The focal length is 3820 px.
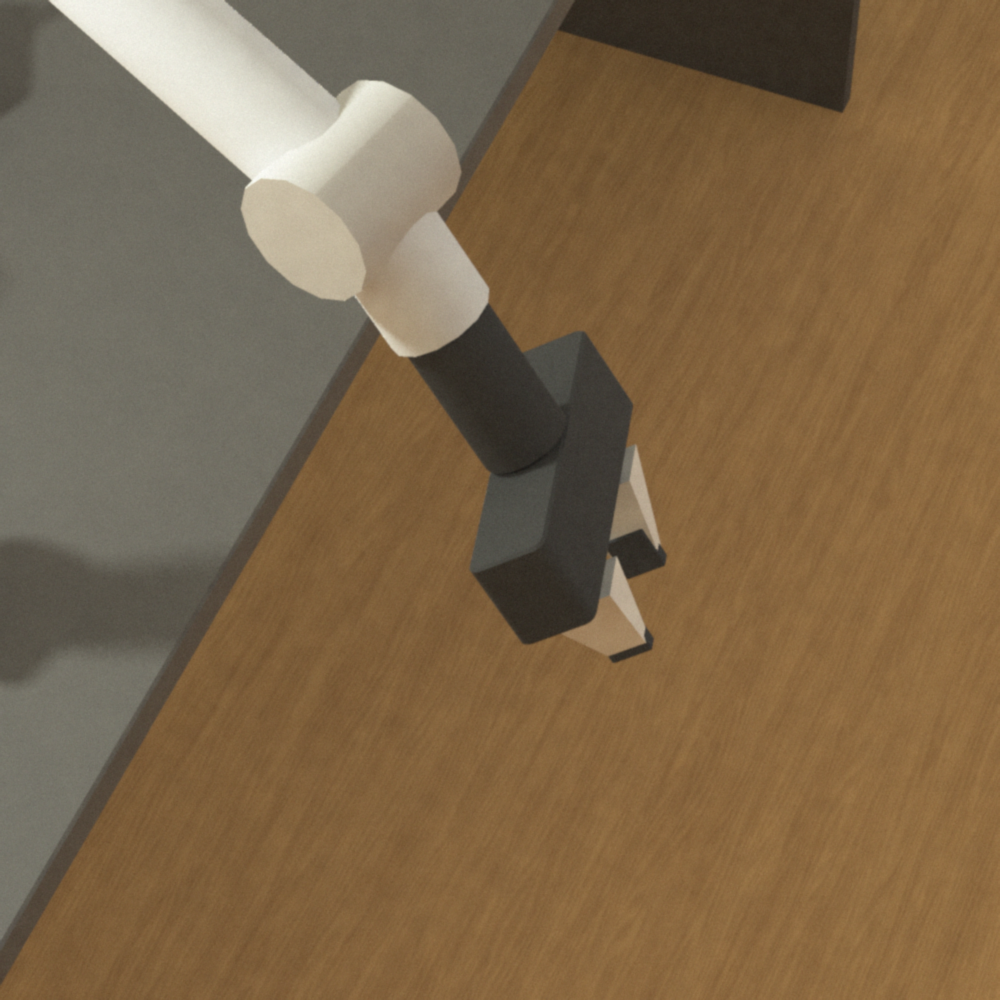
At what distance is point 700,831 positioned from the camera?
9.436ft

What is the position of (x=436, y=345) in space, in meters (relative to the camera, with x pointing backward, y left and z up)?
(-1.557, 0.026, 0.063)

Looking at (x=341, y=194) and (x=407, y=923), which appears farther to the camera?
(x=407, y=923)

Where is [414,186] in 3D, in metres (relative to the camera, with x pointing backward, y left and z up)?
(-1.526, 0.034, 0.125)

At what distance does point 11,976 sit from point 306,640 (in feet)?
1.22

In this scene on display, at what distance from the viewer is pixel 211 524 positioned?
2140 mm

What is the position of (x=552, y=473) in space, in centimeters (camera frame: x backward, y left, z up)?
(-158.4, -2.2, 1.1)

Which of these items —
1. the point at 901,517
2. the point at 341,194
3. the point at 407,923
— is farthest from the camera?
the point at 901,517

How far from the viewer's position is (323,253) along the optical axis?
1.52 metres

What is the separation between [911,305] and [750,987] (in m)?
0.69

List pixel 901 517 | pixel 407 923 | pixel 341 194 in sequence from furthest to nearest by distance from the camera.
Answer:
pixel 901 517, pixel 407 923, pixel 341 194

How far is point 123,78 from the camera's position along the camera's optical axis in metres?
2.36

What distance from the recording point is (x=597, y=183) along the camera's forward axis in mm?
3303

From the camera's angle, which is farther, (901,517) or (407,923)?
(901,517)

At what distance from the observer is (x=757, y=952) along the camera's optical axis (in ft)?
9.21

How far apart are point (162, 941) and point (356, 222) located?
1.39 meters

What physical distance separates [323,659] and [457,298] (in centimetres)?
144.4

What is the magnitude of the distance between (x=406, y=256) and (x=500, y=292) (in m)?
1.69

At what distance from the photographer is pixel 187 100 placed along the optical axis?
1536 mm

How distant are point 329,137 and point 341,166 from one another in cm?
1.7

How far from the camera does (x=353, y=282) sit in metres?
1.53

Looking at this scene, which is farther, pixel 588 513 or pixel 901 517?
pixel 901 517

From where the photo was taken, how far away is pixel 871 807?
9.484 ft
